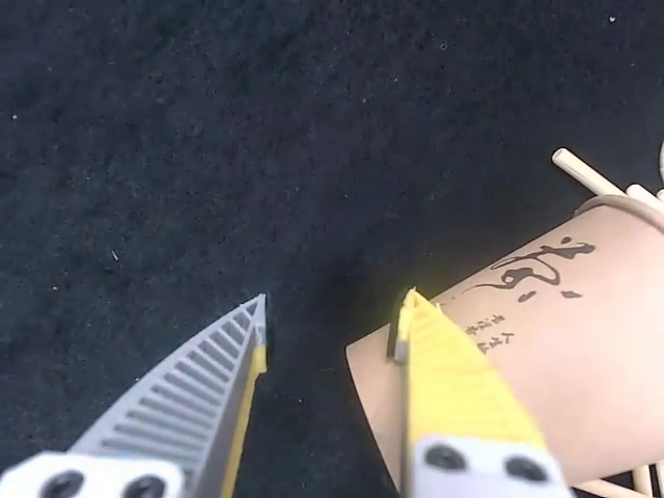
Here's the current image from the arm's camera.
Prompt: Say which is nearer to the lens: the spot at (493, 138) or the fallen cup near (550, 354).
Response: the fallen cup near (550, 354)

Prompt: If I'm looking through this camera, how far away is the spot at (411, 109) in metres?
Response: roughly 0.164 m

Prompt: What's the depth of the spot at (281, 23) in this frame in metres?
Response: roughly 0.160 m

